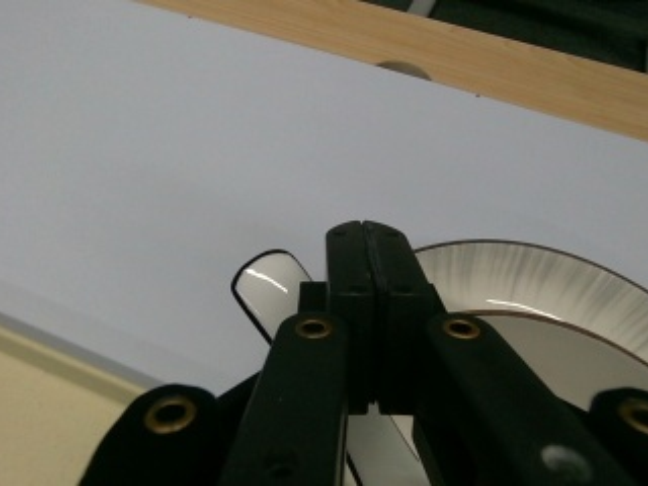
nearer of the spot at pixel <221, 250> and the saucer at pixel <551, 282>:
The saucer at pixel <551, 282>.
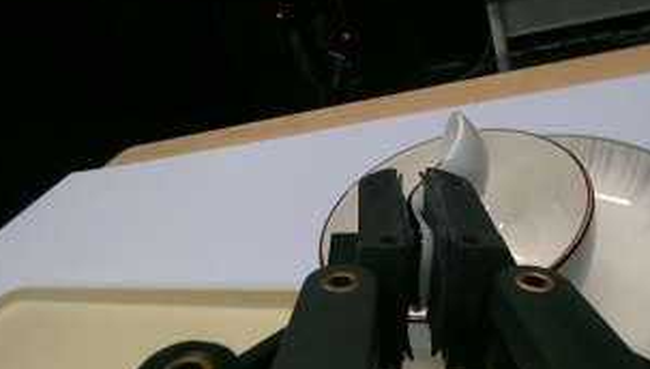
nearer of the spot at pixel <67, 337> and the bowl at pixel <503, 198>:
The bowl at pixel <503, 198>.
